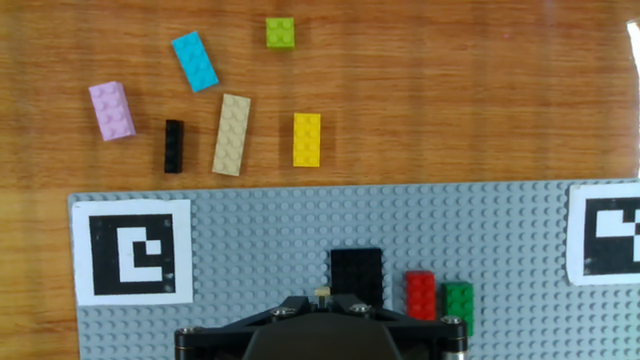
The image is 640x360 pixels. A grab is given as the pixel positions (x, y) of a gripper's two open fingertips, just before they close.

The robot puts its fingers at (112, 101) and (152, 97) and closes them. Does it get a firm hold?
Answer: No

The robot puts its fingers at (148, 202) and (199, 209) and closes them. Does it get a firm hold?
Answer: No

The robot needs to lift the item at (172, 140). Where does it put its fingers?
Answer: [[150, 145], [202, 148]]

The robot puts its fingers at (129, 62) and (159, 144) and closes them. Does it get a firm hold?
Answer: No

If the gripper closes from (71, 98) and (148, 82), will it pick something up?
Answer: Yes

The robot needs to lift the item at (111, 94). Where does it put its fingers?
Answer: [[83, 119], [148, 104]]

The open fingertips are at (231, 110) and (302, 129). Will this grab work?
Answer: No

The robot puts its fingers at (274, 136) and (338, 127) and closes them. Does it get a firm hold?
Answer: Yes

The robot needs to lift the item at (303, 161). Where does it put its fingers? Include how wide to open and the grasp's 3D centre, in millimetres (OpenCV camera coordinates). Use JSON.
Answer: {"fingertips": [[277, 140], [336, 142]], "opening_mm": 36, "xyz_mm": [-10, -28, 278]}

